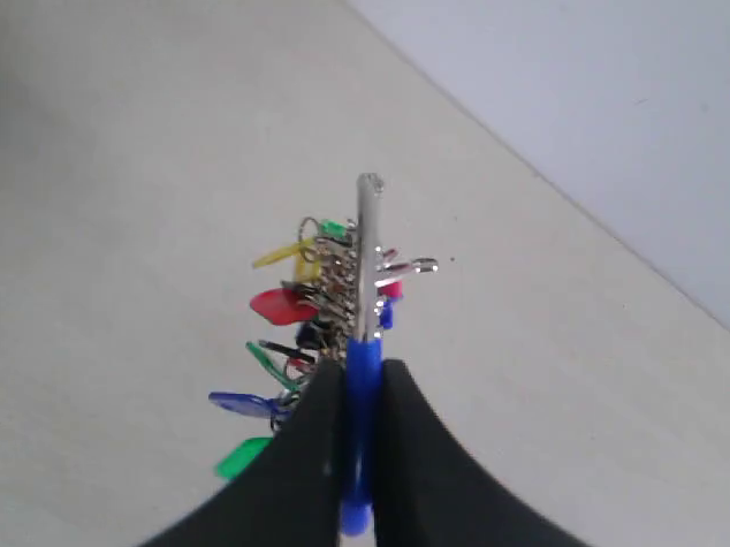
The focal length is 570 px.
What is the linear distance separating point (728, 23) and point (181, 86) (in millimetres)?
296

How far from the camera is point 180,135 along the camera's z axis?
1.047 feet

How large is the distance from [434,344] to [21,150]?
255mm

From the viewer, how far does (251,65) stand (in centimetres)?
34.8

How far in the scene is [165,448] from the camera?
0.285 m

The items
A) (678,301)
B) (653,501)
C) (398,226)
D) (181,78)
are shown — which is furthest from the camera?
(678,301)

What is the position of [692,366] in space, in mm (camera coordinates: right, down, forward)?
(265, 75, 468)

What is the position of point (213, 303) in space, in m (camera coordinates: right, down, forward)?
(-0.082, 0.016, 0.309)

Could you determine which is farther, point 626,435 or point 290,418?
point 626,435

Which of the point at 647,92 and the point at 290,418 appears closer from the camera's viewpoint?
the point at 290,418

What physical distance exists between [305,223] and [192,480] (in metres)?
0.150

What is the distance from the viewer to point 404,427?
0.089m

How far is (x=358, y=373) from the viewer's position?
0.349 feet

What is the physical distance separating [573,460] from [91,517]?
29.5 centimetres

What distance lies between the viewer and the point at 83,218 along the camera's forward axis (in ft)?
0.948

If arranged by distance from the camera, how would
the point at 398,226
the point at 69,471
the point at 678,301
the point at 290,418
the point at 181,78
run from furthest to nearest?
the point at 678,301, the point at 398,226, the point at 181,78, the point at 69,471, the point at 290,418

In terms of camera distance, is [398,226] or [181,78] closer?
[181,78]

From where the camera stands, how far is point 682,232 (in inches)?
16.99

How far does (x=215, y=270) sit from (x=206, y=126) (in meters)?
0.085

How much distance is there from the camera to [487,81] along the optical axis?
1.282ft

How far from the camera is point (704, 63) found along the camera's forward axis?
0.314 metres

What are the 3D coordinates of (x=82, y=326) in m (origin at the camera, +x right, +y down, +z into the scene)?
(-0.138, 0.026, 0.280)

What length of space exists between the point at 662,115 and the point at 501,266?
138mm
